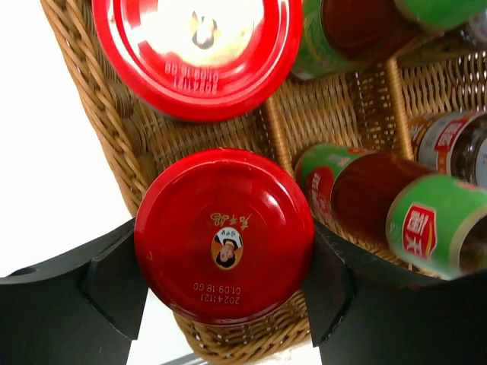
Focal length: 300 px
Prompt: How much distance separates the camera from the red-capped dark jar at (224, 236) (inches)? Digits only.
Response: 4.2

